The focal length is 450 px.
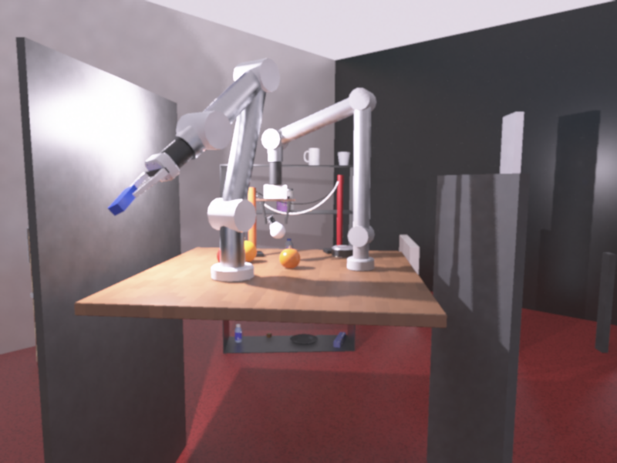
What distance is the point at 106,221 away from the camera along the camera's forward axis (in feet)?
4.21

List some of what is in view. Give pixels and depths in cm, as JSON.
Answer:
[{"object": "can", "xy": [342, 251], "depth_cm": 160.2}, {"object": "bulb", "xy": [276, 228], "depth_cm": 150.6}, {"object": "block", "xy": [123, 201], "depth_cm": 96.3}]

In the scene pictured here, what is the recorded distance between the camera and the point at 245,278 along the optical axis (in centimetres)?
124.6

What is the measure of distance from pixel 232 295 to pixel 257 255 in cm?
52.4

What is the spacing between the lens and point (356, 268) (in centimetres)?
138.0

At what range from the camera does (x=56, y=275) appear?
3.513 feet

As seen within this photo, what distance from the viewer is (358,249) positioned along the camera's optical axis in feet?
4.56

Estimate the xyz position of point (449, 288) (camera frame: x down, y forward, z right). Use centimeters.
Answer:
(19.0, 150.3, 46.7)

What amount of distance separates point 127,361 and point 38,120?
2.553 feet

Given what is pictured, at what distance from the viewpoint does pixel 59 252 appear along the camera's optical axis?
108.1 cm

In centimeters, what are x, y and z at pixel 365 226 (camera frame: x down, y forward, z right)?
(-1.5, 138.2, 17.5)

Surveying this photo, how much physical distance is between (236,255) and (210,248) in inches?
23.25

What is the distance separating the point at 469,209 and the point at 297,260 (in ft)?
1.72

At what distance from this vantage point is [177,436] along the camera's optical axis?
1.85m

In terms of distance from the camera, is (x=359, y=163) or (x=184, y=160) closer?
(x=184, y=160)

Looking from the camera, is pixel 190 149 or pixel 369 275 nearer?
pixel 190 149

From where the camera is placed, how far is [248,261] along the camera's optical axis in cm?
151.0
